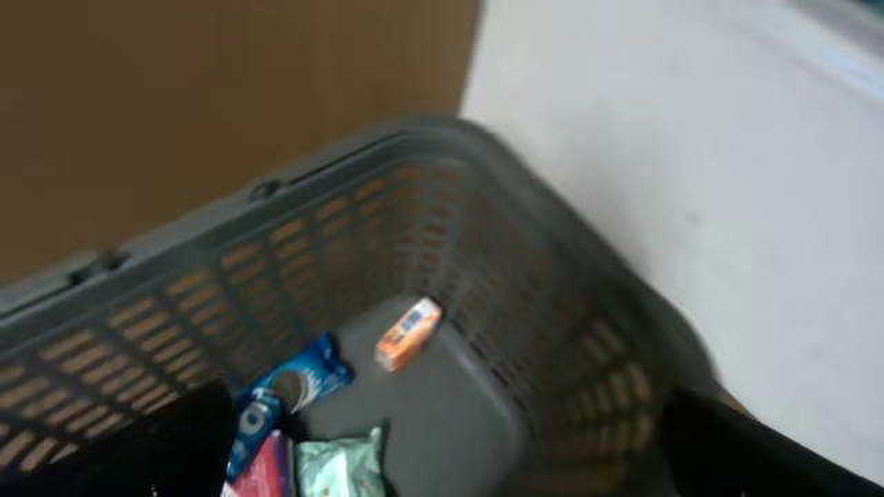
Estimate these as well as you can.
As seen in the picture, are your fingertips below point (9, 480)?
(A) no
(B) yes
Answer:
(A) no
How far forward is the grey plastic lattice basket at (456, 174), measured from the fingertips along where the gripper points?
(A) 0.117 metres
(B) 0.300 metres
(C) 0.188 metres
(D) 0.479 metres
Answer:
(B) 0.300 metres
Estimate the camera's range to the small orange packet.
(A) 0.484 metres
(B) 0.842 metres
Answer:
(A) 0.484 metres
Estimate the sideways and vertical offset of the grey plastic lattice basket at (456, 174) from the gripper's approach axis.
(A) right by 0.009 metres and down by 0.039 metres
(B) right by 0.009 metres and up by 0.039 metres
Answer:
(A) right by 0.009 metres and down by 0.039 metres
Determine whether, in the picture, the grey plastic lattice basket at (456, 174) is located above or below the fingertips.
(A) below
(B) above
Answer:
(B) above
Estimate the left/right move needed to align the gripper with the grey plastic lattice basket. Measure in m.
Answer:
right by 0.009 metres
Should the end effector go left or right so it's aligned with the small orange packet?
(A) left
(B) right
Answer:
(A) left
